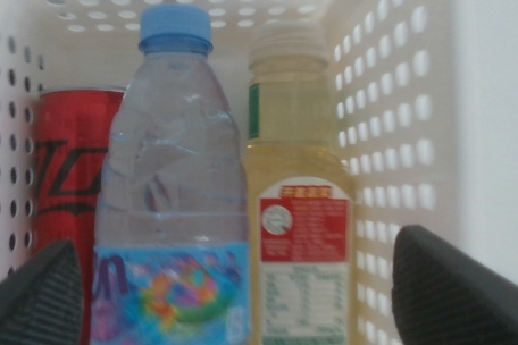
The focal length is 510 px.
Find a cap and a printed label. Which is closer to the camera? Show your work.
Cap: at (294, 38), depth ≈ 25.9 cm
Printed label: at (170, 292), depth ≈ 19.2 cm
Compare the depths: 19.2 < 25.9
Closer to the camera: printed label
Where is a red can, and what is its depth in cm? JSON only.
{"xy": [77, 110], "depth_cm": 25.7}
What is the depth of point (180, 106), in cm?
21.1
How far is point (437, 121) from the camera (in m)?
0.17
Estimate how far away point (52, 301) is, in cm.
10.0
